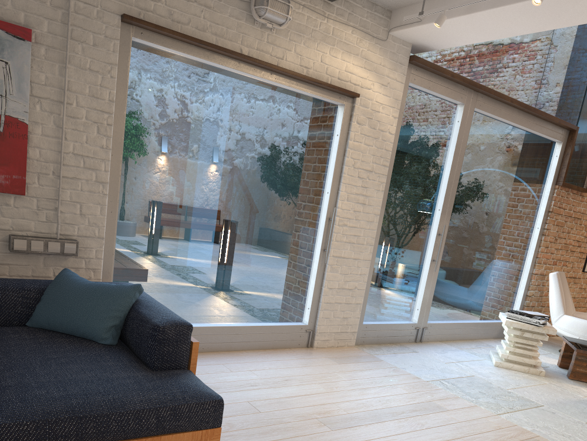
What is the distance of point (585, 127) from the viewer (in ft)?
22.4

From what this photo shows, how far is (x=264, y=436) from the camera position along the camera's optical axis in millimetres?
2795

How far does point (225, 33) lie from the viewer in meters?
3.95

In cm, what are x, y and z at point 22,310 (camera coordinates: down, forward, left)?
(51, 289, 156)

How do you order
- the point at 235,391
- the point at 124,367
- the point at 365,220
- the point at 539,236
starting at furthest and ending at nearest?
1. the point at 539,236
2. the point at 365,220
3. the point at 235,391
4. the point at 124,367

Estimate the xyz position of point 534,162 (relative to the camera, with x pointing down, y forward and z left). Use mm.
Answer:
(-690, 6531, -2959)

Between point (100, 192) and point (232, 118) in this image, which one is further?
point (232, 118)

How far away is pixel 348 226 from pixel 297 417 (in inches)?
84.6

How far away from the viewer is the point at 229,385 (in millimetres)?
3502

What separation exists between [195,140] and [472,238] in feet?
11.8

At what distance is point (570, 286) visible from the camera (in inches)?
290

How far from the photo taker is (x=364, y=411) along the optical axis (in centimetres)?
340

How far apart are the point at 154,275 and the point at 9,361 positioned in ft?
5.43

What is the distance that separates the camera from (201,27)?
3.84 meters

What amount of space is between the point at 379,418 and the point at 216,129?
245cm

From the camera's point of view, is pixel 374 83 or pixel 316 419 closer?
pixel 316 419

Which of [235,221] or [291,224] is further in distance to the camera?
[291,224]

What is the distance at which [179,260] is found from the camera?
4.02 meters

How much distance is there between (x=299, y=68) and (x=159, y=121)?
1.22m

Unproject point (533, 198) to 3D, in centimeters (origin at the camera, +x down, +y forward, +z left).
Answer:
(-27, 665, -304)

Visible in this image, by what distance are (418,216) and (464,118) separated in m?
1.10

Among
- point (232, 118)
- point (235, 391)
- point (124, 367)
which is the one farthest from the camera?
point (232, 118)

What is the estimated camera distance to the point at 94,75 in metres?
3.47
